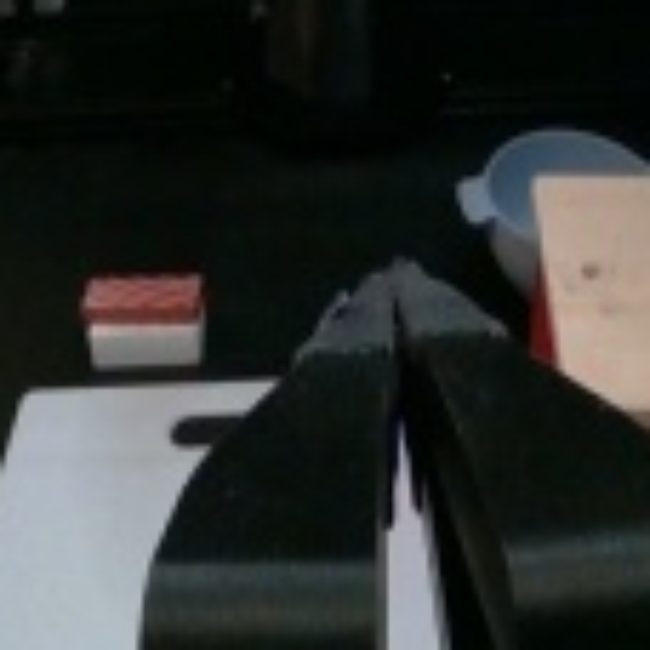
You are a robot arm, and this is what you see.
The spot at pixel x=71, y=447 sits 54.7 cm from the camera.
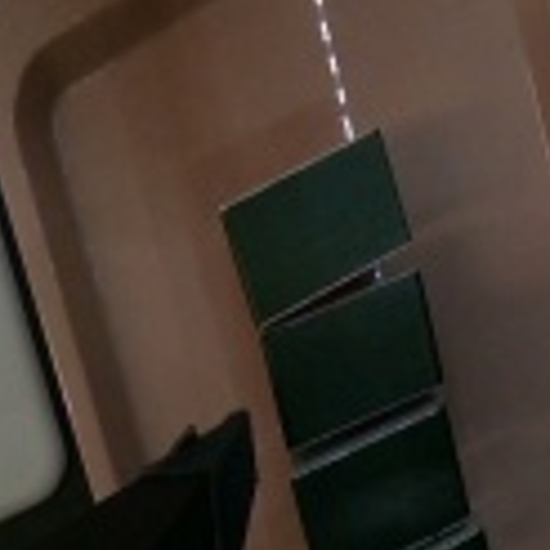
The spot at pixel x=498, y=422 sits 19.6 cm from the camera.
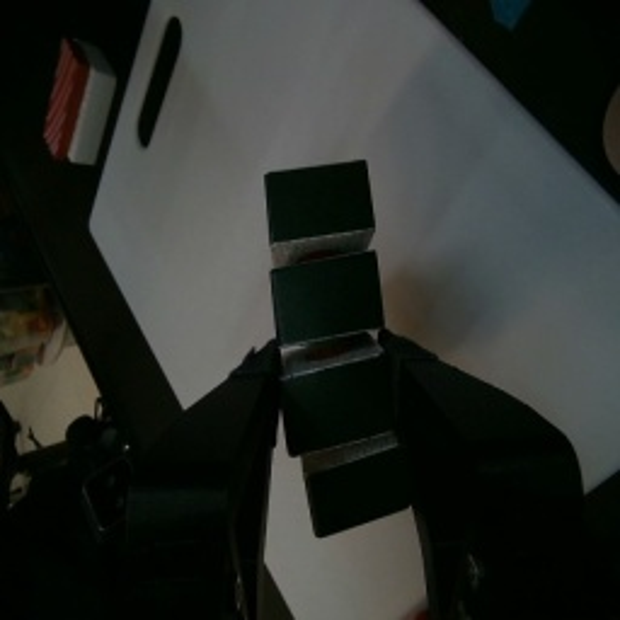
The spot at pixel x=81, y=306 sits 39.4 cm from the camera.
